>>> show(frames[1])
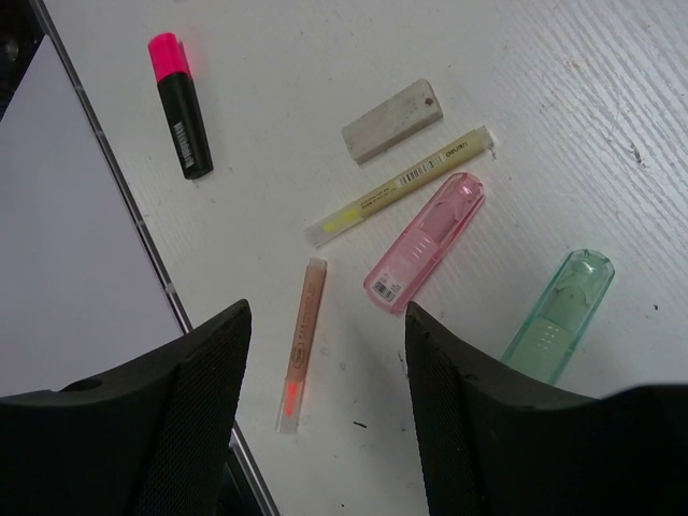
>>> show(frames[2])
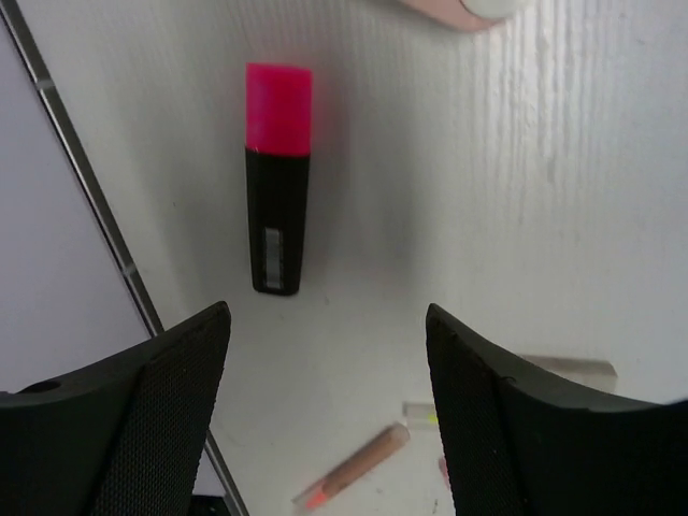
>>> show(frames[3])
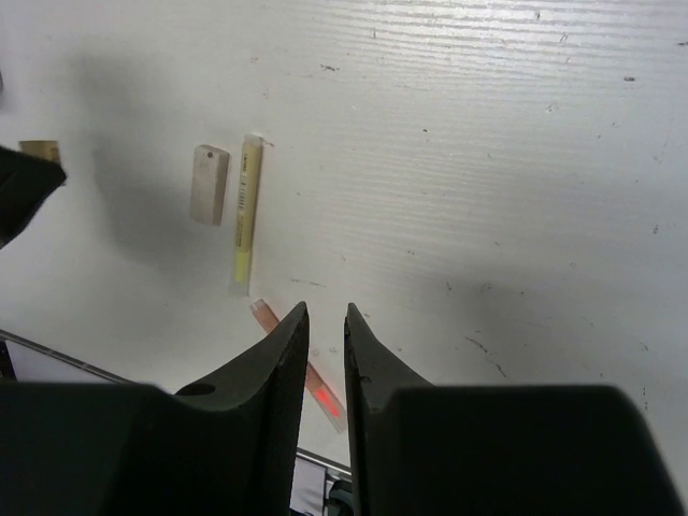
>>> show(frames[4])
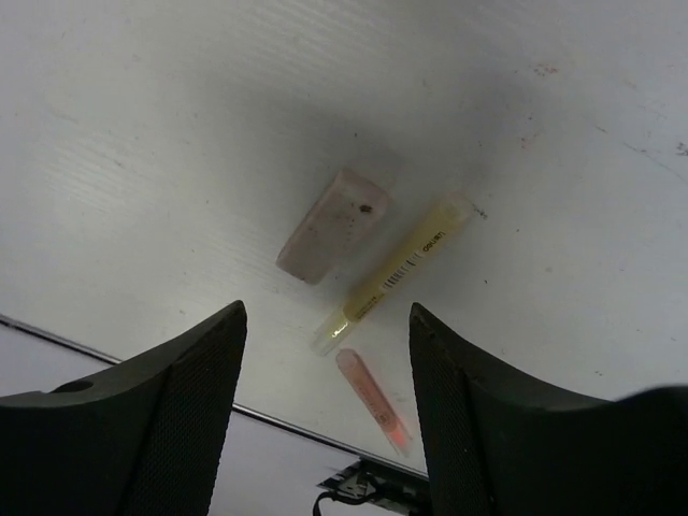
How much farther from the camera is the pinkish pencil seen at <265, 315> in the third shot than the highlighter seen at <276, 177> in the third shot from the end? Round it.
14 centimetres
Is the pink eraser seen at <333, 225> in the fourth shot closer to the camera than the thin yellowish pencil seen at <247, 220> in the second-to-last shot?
yes
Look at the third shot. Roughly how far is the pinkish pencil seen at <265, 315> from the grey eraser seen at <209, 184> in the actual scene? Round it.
10 centimetres
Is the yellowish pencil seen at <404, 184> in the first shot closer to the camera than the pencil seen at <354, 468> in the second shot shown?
yes
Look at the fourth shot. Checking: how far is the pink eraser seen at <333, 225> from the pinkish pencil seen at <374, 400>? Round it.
14 centimetres
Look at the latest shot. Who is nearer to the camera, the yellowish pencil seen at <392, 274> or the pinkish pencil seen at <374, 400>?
the yellowish pencil
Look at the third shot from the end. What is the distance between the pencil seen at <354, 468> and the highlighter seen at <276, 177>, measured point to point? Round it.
20 centimetres
